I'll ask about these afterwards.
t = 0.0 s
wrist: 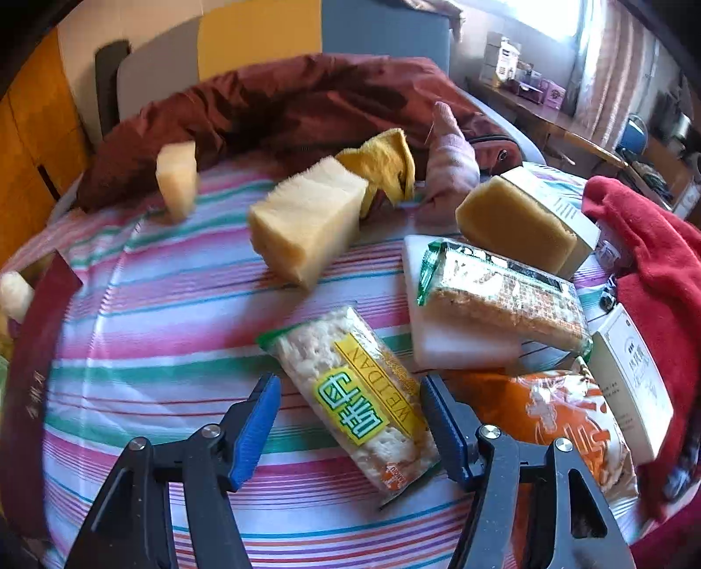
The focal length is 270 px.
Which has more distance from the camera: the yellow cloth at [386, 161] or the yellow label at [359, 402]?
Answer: the yellow cloth
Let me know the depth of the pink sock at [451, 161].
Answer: 176 mm
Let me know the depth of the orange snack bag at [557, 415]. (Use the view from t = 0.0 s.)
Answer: 75 mm
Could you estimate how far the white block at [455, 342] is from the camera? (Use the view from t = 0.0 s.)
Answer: 118 mm
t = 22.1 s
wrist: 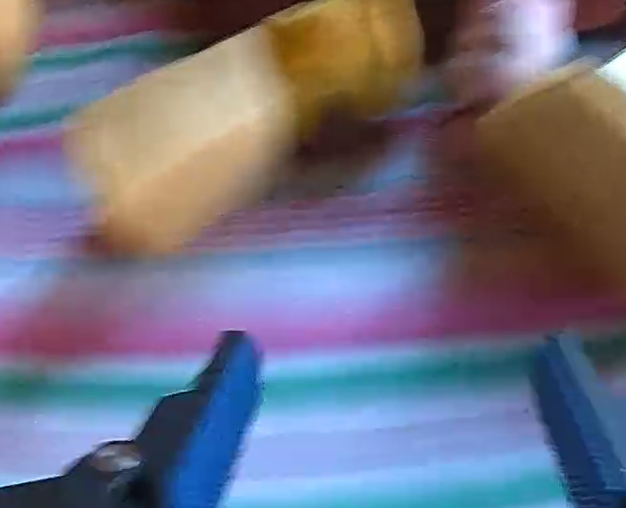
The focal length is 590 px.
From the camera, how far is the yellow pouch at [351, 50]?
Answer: 209 mm
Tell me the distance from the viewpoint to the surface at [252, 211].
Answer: 232 mm
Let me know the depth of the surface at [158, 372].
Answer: 196 mm
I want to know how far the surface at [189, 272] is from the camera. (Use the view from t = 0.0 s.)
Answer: 177 mm
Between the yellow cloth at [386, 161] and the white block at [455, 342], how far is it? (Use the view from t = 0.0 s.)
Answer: 130 mm
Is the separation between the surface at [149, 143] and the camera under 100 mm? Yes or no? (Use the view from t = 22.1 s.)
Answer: no
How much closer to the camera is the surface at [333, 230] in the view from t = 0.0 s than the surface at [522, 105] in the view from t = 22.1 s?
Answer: 35 mm
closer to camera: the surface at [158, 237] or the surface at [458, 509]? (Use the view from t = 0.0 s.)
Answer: the surface at [458, 509]
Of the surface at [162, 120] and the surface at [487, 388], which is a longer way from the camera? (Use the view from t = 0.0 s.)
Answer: the surface at [162, 120]
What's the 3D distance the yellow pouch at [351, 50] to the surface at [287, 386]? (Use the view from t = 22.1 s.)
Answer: 123 mm
